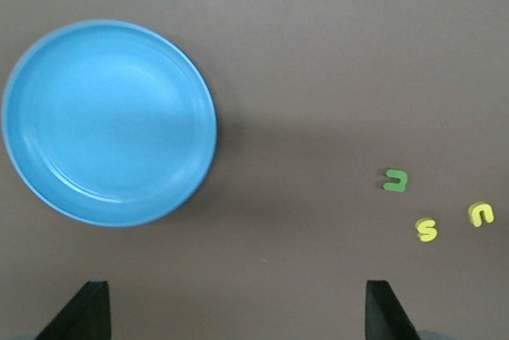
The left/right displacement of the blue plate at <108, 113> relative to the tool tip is 5.7 in to the left.
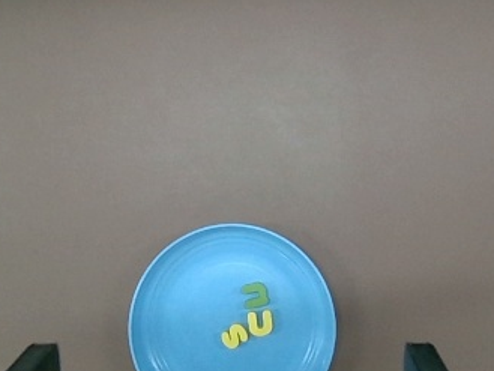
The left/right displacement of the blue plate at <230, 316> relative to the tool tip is 1.2 in to the left.
